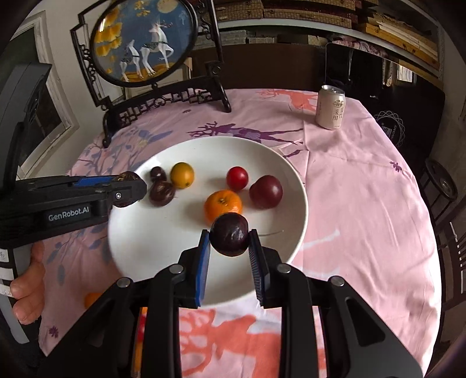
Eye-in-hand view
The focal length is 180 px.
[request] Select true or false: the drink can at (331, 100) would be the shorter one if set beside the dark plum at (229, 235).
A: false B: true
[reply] A
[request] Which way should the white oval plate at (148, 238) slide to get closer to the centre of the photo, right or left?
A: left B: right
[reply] B
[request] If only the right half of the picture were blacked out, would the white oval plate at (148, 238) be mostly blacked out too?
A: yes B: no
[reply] B
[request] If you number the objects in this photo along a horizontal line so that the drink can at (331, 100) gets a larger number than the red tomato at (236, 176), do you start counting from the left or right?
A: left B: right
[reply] A
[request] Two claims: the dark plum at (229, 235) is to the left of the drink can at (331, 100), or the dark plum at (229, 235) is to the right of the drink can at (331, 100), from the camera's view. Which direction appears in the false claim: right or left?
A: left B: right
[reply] B
